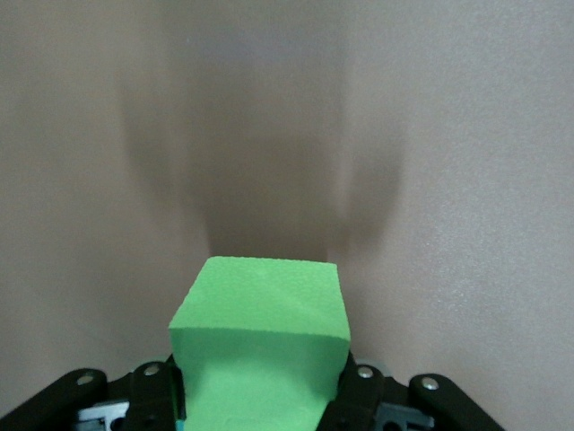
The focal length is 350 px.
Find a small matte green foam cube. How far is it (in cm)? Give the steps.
Pixel: (260, 325)
Edges: (172, 343), (349, 343)
Apparent span = 349 - 172 = 177 px
True span: about 5.8 cm
Distance from the camera = focal length * true span / apparent span = 350 * 5.8 / 177 = 11.5 cm
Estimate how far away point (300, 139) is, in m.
0.173
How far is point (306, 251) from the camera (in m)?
0.189
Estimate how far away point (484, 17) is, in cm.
14.1
